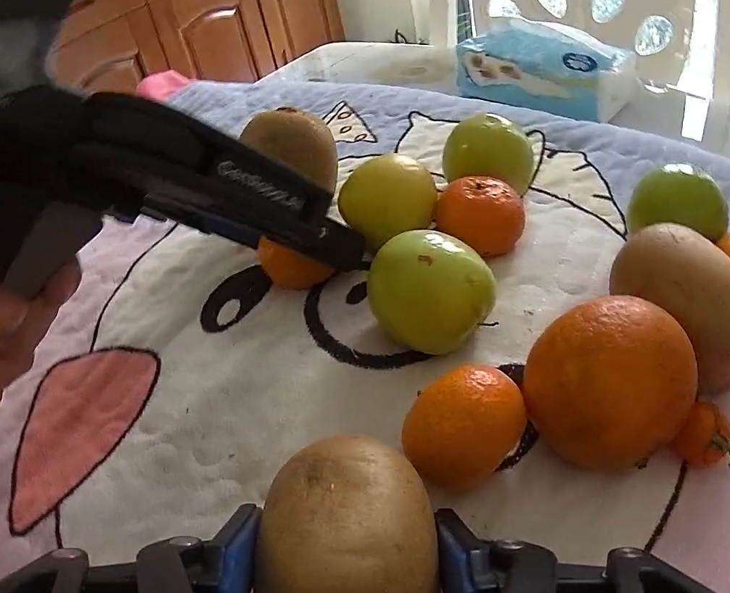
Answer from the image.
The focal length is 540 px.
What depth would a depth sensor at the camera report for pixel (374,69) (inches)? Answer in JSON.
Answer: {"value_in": 21.4}
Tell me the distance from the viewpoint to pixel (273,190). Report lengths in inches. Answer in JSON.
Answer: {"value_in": 6.0}
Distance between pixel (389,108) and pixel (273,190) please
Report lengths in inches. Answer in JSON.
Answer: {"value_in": 9.6}
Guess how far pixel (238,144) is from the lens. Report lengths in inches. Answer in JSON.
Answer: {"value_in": 5.6}
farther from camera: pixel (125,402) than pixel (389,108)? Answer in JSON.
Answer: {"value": false}
